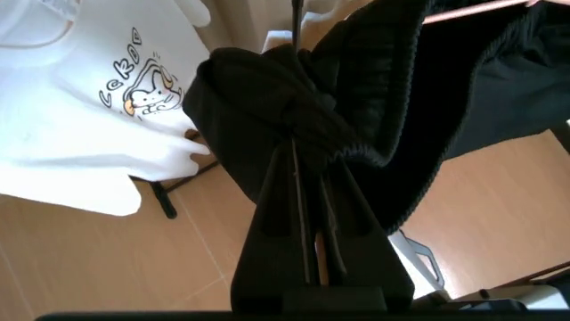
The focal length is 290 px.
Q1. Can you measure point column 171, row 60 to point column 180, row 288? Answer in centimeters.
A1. Close to 102.1 centimeters.

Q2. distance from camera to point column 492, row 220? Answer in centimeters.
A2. Maybe 126.1 centimeters.

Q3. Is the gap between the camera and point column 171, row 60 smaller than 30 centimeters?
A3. No

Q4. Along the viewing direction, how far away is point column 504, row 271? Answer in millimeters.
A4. 1226 millimeters or so.

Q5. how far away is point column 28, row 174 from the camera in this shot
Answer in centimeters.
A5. About 38.6 centimeters.

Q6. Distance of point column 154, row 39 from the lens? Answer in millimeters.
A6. The depth is 603 millimeters.

